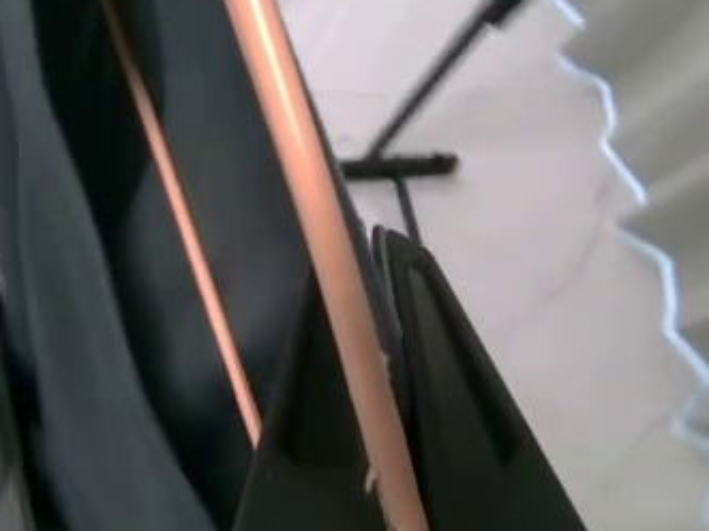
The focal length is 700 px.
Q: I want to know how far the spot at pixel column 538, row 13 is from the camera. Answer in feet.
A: 5.2 feet
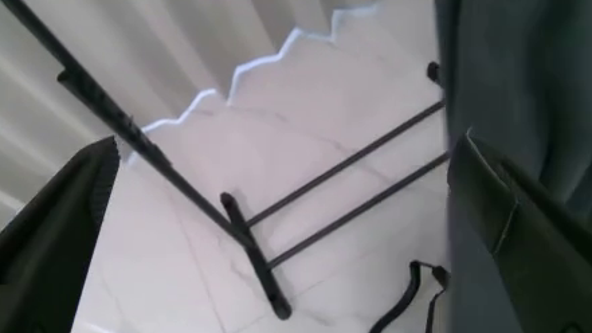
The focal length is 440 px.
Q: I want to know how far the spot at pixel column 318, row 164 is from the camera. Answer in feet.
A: 4.2 feet
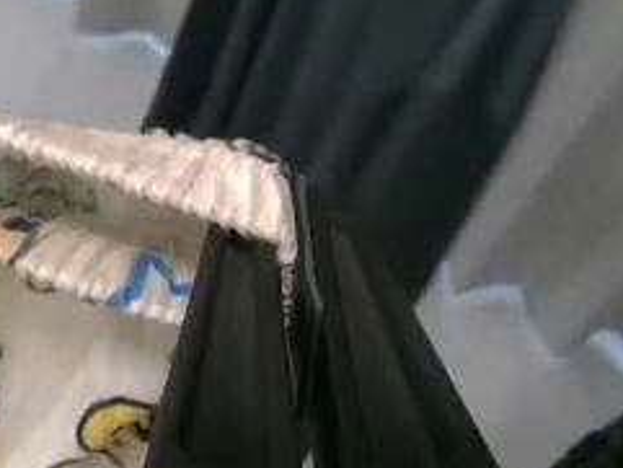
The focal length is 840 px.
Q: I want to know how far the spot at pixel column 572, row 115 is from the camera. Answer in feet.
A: 3.8 feet
